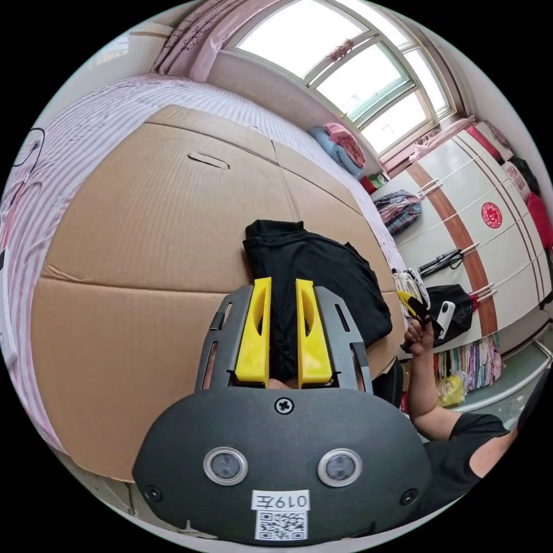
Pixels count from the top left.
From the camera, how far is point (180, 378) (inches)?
8.9 in.
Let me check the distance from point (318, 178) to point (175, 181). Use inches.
Around 40.6 in.
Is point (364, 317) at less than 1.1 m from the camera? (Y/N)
Y
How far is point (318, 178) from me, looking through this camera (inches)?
About 41.0 in.
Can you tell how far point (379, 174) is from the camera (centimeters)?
About 316.8 cm from the camera.
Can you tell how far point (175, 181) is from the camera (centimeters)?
Maybe 35.2 cm.
